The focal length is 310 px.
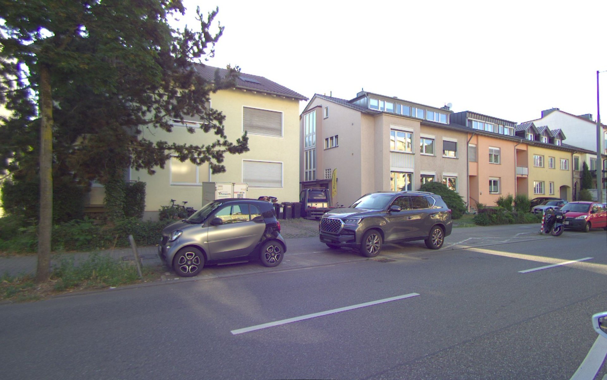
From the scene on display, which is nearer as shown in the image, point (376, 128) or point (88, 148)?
point (88, 148)

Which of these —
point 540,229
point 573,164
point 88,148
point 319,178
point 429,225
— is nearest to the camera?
point 88,148

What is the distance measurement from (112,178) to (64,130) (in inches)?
80.7

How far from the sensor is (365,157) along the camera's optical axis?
23713 millimetres

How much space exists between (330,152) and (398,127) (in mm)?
5887

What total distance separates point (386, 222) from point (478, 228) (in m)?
9.03

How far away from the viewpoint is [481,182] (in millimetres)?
31309

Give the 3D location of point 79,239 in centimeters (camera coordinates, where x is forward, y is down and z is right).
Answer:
(881, 129, -640)

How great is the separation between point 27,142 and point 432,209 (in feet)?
40.0

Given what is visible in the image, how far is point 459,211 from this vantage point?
93.4 feet

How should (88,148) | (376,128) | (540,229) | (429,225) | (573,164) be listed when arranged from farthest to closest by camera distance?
(573,164)
(376,128)
(540,229)
(429,225)
(88,148)

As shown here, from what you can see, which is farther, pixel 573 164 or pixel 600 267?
pixel 573 164

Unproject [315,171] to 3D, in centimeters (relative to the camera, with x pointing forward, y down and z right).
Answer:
(2779, -177, 92)

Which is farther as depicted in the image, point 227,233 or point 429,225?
point 429,225

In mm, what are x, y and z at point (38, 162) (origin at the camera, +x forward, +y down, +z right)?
(5662, -525, -4861)

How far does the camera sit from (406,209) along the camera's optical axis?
31.5 feet

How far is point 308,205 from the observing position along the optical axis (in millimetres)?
20944

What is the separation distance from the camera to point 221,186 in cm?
1213

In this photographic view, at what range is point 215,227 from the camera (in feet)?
21.8

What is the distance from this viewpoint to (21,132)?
8.53 m

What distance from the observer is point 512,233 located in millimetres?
14068

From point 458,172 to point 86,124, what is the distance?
1151 inches

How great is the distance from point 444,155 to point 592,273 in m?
23.9
